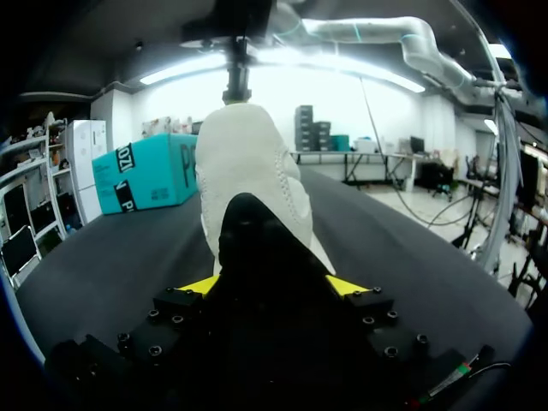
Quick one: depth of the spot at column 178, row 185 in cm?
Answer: 35.3 cm
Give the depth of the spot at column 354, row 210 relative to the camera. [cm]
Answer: 26.6 cm
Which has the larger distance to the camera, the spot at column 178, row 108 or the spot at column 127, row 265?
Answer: the spot at column 178, row 108
